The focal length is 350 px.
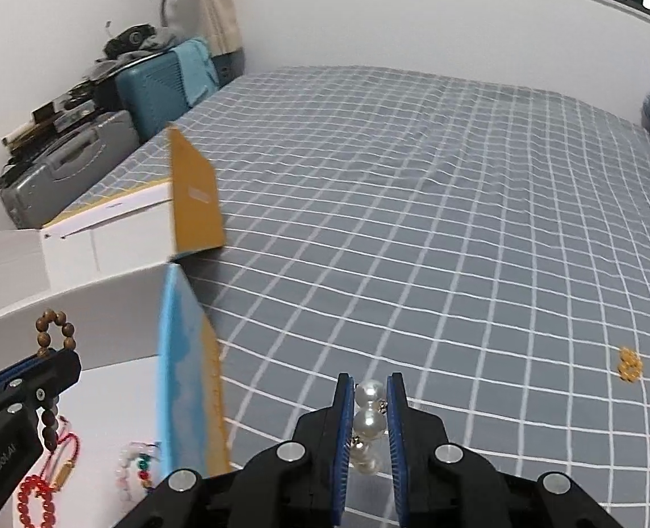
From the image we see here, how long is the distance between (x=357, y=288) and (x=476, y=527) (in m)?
0.36

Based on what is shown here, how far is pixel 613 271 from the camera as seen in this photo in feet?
1.24

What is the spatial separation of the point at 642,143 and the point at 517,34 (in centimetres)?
48.2

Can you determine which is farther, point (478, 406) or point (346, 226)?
point (346, 226)

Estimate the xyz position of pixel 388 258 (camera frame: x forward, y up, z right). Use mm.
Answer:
(435, 7, 80)

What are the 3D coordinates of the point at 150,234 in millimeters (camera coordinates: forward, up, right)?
(482, 49, -264)

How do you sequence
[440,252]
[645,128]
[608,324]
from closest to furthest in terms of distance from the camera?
[608,324] < [440,252] < [645,128]

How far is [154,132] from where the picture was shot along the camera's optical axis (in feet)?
3.19

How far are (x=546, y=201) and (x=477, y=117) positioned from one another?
35.7 cm

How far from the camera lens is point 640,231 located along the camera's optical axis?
1.437 ft

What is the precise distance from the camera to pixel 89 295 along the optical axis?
0.27 meters

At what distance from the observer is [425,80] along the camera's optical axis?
919mm

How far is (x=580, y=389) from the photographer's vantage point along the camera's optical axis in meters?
0.26

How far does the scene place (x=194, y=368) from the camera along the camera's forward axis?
0.840 feet

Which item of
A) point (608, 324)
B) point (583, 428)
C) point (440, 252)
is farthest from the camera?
point (440, 252)

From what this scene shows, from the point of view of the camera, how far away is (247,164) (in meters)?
0.70

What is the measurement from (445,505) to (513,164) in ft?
2.33

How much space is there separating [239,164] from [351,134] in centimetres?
25.8

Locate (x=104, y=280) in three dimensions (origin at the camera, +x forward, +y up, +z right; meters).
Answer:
(0.266, -0.009, -0.197)

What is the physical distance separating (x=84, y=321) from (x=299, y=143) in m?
0.59

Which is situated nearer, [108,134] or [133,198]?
[133,198]

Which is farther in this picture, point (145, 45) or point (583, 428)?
point (145, 45)

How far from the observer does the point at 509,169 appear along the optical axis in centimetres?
60.2
